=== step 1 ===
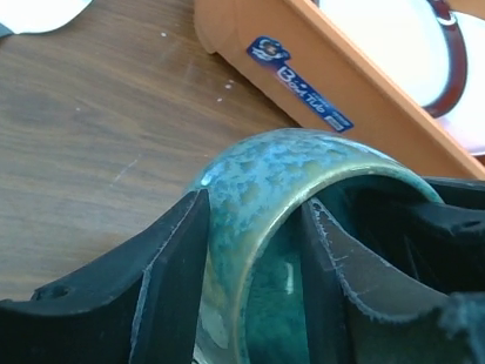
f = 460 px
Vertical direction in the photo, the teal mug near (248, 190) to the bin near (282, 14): up.
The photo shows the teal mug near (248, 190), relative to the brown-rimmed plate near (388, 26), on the left.
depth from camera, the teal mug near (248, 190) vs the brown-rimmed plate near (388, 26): closer
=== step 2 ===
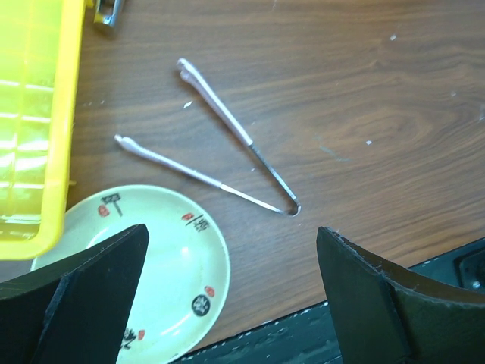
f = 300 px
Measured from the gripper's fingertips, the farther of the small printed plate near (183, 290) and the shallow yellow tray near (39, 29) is the shallow yellow tray.
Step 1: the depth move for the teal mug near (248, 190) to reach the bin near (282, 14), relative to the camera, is farther
